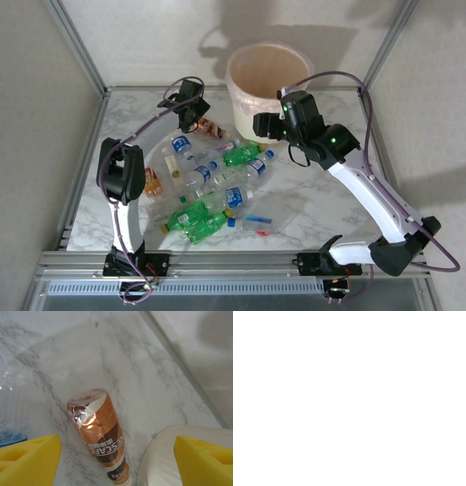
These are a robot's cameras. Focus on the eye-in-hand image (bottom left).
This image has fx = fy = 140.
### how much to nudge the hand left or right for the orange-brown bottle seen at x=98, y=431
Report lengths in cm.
2.3 left

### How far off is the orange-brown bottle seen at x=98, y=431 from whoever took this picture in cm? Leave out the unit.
17.1

